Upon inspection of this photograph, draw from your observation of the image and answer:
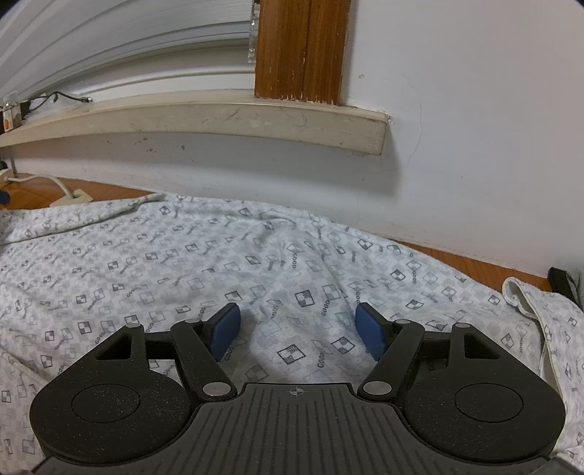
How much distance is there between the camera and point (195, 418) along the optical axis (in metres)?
0.046

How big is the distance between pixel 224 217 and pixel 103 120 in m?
0.179

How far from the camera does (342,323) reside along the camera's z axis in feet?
0.493

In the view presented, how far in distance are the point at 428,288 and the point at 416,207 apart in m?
0.084

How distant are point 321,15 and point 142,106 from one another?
175 mm

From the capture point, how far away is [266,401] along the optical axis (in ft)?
0.177

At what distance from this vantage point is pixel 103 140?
278 millimetres

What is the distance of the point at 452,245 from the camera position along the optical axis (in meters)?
0.241

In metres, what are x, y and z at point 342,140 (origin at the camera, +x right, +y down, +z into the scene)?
(0.033, -0.075, 0.184)

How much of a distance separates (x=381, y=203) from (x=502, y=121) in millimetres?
140

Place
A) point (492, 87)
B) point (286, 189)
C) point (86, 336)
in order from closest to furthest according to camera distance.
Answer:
point (86, 336), point (492, 87), point (286, 189)

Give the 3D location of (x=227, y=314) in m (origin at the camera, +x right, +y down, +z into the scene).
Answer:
(-0.030, 0.030, 0.115)

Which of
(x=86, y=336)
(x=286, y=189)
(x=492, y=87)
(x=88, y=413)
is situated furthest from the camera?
(x=286, y=189)

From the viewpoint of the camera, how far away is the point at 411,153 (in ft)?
0.684

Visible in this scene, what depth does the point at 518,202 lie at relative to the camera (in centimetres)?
19.8

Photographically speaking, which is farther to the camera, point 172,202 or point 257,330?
point 172,202

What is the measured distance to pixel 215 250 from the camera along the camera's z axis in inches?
8.05

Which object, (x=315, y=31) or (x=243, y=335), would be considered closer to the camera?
(x=243, y=335)

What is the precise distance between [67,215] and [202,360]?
28.7cm

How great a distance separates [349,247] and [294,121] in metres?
0.106

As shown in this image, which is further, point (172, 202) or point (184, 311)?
point (172, 202)

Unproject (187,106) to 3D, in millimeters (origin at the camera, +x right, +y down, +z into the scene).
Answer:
(-91, -115, 195)

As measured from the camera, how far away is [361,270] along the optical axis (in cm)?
20.0
